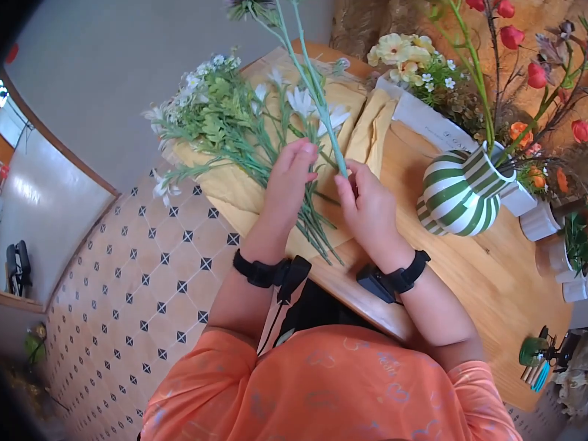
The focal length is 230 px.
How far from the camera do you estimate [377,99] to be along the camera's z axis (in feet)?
1.339

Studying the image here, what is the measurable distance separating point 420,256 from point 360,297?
135mm

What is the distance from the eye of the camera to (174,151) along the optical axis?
472 millimetres

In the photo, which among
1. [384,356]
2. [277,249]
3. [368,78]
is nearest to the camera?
[384,356]

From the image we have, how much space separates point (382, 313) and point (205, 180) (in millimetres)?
405

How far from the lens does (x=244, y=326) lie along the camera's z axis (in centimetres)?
30.0

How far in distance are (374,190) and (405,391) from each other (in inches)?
9.32

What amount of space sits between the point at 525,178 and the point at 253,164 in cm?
60.7

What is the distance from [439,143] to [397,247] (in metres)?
0.347

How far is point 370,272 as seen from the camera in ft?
1.006

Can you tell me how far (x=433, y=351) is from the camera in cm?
23.6

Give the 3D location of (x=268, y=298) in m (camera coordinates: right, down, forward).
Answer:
(-0.040, 0.117, 0.329)

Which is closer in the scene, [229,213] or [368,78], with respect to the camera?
[229,213]

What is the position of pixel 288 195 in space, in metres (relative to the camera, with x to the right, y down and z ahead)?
(-0.007, -0.031, 0.283)

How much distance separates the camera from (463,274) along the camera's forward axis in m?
0.358

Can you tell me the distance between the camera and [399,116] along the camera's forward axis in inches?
18.33

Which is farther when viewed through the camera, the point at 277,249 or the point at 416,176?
the point at 416,176

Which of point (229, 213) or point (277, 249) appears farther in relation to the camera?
point (229, 213)

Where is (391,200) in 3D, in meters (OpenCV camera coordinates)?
(0.118, -0.025, 0.257)

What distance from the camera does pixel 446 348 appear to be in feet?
0.754

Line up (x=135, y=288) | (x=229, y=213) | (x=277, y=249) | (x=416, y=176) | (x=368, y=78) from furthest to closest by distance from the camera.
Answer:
(x=135, y=288), (x=368, y=78), (x=416, y=176), (x=229, y=213), (x=277, y=249)

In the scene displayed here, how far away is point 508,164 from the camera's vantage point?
8.03 inches

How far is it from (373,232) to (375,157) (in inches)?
6.52
